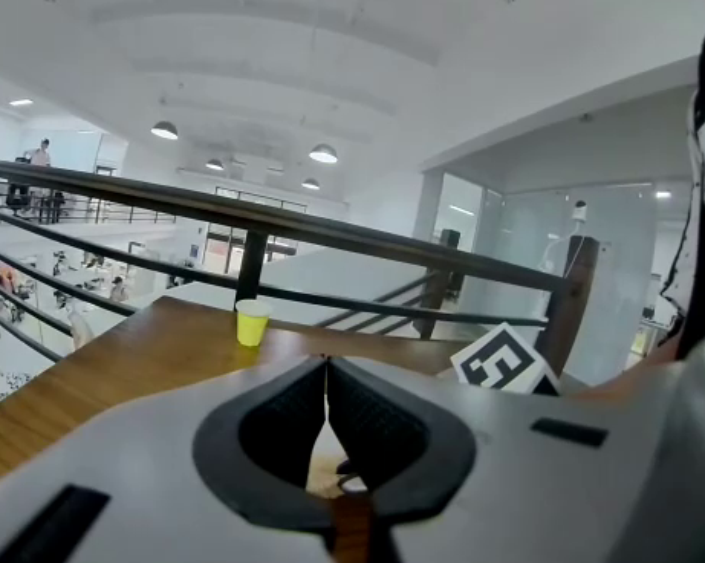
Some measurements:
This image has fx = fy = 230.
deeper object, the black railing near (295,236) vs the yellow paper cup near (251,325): black railing
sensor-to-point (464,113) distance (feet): 6.6
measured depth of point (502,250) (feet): 11.8
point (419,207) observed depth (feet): 10.5
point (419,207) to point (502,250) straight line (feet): 5.5
